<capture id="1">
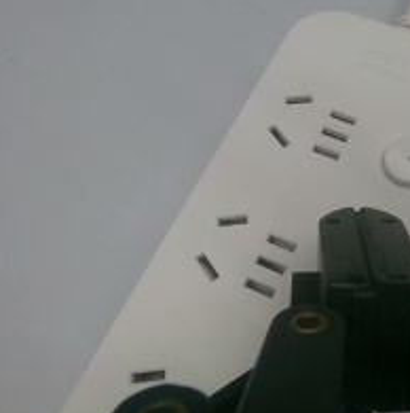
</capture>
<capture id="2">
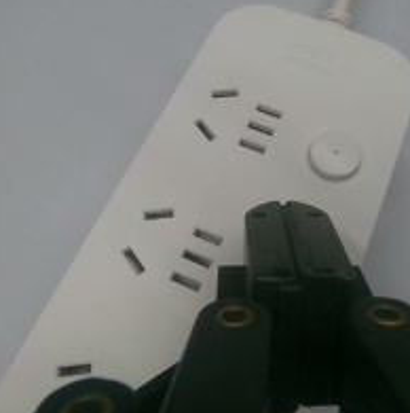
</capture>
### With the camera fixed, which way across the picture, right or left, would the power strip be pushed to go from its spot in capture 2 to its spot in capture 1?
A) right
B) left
A)

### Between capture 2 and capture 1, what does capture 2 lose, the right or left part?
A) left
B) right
A)

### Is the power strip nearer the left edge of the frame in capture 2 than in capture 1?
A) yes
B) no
A)

